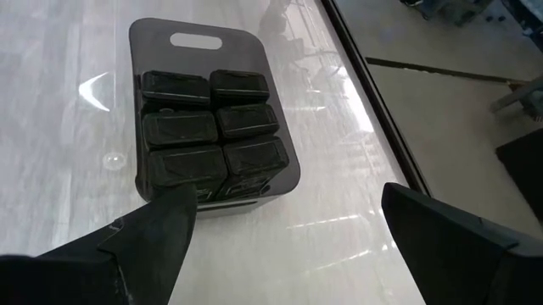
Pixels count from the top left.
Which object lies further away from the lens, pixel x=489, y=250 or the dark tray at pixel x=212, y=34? The dark tray at pixel x=212, y=34 is further.
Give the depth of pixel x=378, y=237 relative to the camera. I'd estimate 35.7cm.
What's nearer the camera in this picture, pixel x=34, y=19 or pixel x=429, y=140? Going with pixel x=34, y=19.
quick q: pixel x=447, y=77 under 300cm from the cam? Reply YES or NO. YES
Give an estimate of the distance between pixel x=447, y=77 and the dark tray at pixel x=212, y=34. 256.5cm or so.
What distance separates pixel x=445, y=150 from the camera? About 180.1cm from the camera.
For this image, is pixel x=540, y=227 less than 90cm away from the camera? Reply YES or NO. NO
